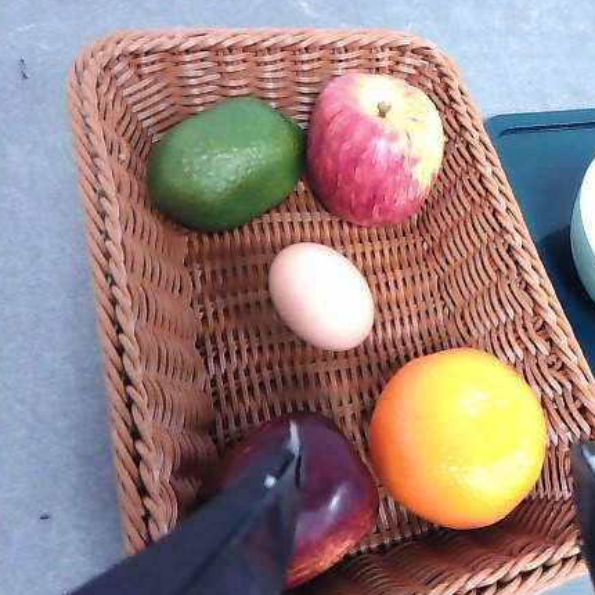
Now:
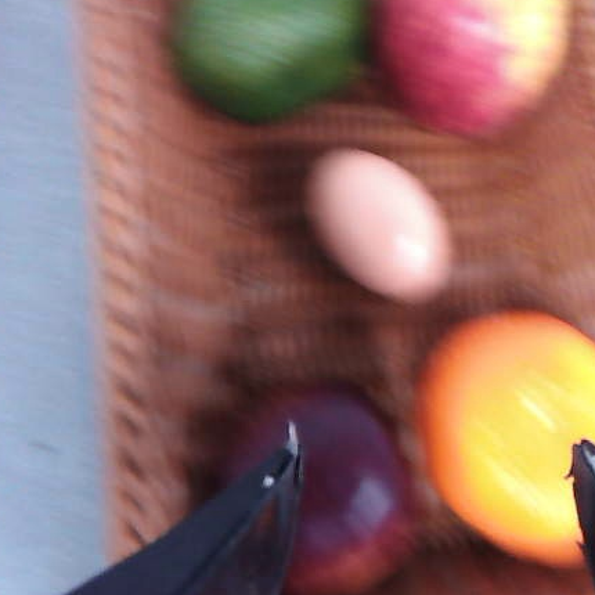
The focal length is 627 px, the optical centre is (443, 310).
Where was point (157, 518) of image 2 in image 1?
[163, 531]
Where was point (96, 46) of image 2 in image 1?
[89, 178]
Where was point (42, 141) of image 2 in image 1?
[29, 264]
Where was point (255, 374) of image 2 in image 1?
[231, 432]
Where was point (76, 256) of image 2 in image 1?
[65, 354]
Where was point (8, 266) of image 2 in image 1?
[6, 368]
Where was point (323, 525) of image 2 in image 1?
[308, 521]
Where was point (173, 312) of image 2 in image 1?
[165, 376]
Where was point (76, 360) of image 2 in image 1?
[71, 440]
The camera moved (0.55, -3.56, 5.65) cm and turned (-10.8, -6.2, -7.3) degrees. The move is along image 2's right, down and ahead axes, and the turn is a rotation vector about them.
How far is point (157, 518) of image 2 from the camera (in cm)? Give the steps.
Match in image 1: (163, 531)
Lens distortion: small
Corrected for the turn = (163, 531) rotated by (10.8, 6.2, 7.3) degrees = (234, 369)
Parallax in y = 369 - 518 = -149 px
Pixels from centre = 369 - 310 = 59 px
Depth = (focal length × move down - pixels from centre × move ahead) / parallax = (627 × (-3.56) - 59 × 5.65) / (-149) = (-2232.12 - 333.35) / (-149) = -2565.47 / (-149) = 17.2 cm
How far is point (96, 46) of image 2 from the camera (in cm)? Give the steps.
Match in image 1: (89, 178)
Lens distortion: small
Corrected for the turn = (89, 178) rotated by (10.8, 6.2, 7.3) degrees = (181, 17)
Parallax in x = 181 - 96 = 85 px
Pixels from centre = 181 - 443 = -262 px
Depth = (focal length × move right - pixels from centre × move ahead) / parallax = (627 × 0.55 - (-262) × 5.65) / 85 = (344.85 - (-1480.3)) / 85 = 1825.15 / 85 = 21.5 cm
